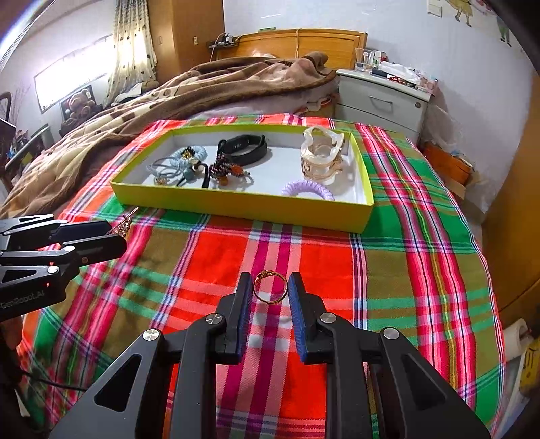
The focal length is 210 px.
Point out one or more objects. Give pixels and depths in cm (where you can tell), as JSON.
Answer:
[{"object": "grey nightstand", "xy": [381, 101], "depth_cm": 62.1}, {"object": "gold ring", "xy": [270, 287]}]

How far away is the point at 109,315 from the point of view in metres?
0.12

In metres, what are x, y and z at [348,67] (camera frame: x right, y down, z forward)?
(0.459, -0.914, 0.866)

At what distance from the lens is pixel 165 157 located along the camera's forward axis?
10.97 inches

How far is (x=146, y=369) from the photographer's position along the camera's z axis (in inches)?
1.85

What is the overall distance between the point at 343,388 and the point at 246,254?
0.13 metres

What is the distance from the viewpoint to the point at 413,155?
0.874 feet

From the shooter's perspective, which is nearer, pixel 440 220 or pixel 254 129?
pixel 440 220

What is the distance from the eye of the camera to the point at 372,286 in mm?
136

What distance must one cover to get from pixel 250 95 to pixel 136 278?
0.60 m

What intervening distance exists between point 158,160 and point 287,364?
0.30 metres

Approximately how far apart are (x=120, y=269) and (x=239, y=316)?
140 mm

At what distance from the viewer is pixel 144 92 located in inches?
63.62

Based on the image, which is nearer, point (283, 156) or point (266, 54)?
point (283, 156)

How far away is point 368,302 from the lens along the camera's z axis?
12.8cm

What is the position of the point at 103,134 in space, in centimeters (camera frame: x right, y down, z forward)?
(-64.6, -36.0, 55.9)

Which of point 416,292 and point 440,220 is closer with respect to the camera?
point 416,292

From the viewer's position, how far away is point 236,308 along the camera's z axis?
0.09 m
